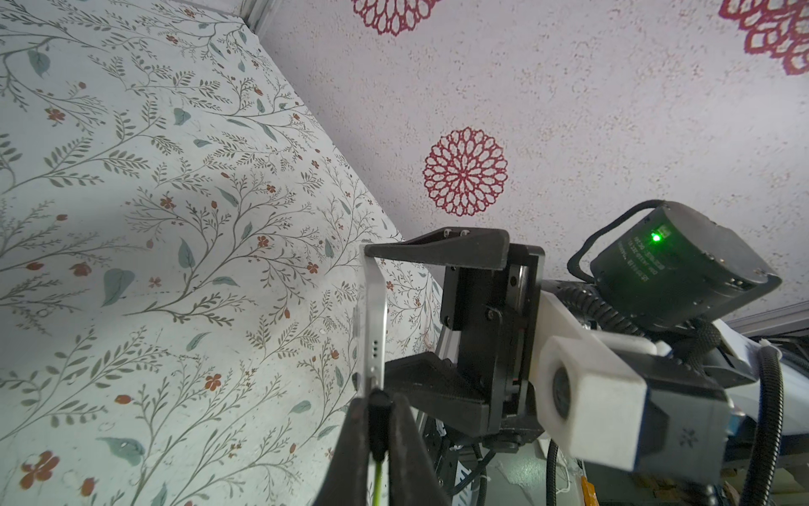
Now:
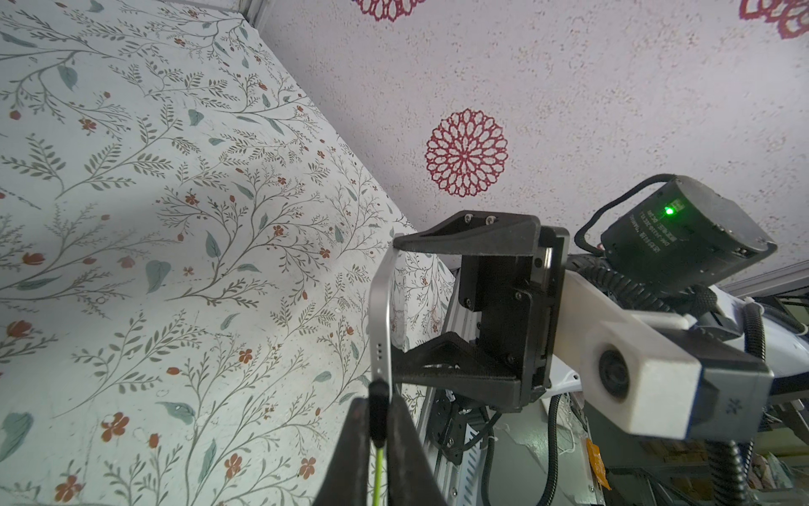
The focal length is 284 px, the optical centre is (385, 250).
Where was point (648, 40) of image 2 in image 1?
[652, 69]
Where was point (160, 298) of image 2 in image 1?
[117, 312]
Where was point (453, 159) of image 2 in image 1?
[451, 177]
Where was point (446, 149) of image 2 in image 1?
[445, 167]
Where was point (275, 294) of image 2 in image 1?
[253, 311]
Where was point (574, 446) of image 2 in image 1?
[569, 485]
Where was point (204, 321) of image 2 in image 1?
[167, 341]
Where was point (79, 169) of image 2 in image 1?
[37, 162]
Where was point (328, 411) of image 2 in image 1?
[305, 448]
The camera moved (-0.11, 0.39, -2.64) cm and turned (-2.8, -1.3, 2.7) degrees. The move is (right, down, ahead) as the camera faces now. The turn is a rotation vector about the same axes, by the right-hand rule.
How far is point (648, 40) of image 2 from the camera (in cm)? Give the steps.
Match in image 1: (652, 69)
Lens distortion: small, but non-square pixels can throw off triangulation
Depth by eye ≈ 43.1 cm
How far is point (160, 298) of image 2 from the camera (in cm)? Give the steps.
Match in image 1: (117, 312)
Lens distortion: small
Corrected for the turn = (117, 312) rotated by (2.8, 1.3, -2.7) degrees = (134, 308)
Disparity in x = 134 - 160 = -26 px
Pixels from centre = 134 - 385 = -251 px
Depth = (focal length · move right - pixels from centre · move ahead) / disparity = (284 · (-0.11) - (-251) · (-2.64)) / (-26) = (-31.24 - 662.64) / (-26) = -693.88 / (-26) = 26.7 cm
